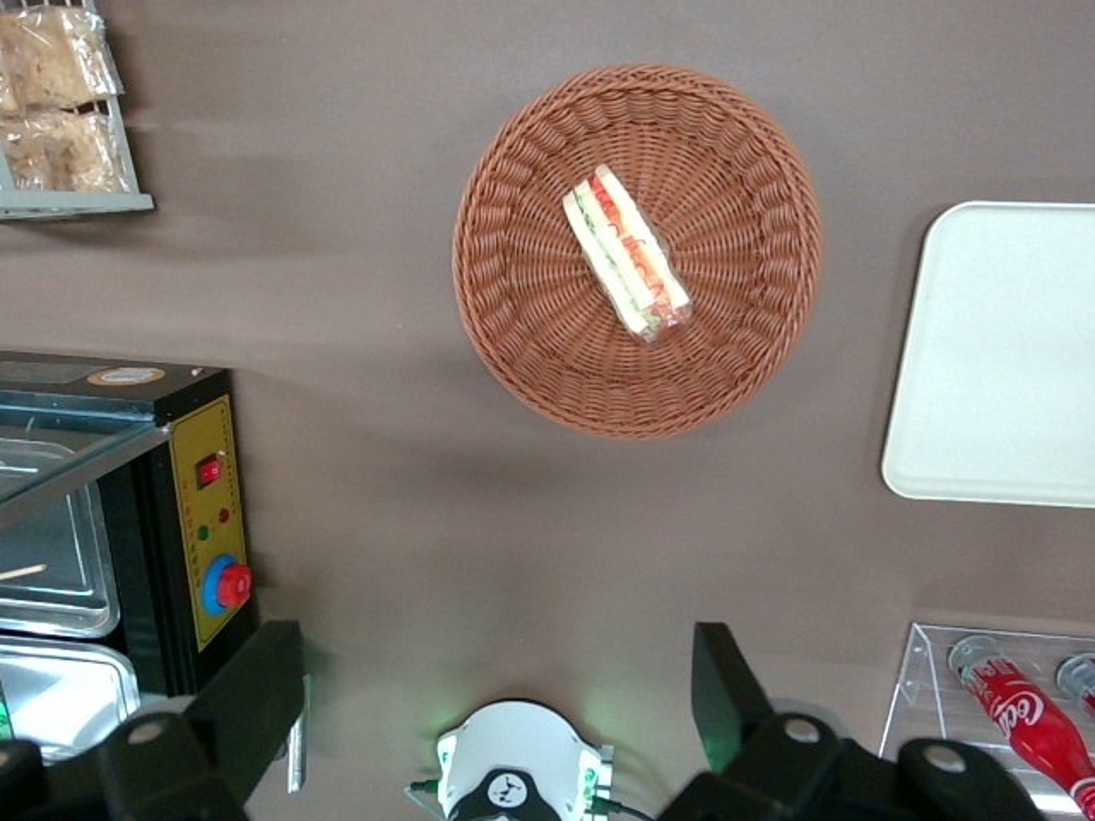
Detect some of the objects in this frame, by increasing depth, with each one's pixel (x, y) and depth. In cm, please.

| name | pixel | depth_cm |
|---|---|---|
| light gray rack | [31, 204] | 48.6 |
| wrapped sandwich | [621, 248] | 49.3 |
| packaged bread | [57, 57] | 53.8 |
| brown wicker basket | [733, 202] | 54.8 |
| red soda bottle | [1035, 729] | 55.5 |
| packaged bread | [65, 151] | 55.5 |
| black toaster oven | [125, 573] | 57.9 |
| white tray | [994, 402] | 59.3 |
| metal tray | [74, 592] | 61.9 |
| metal tray | [65, 698] | 64.1 |
| clear plastic bin | [928, 700] | 69.3 |

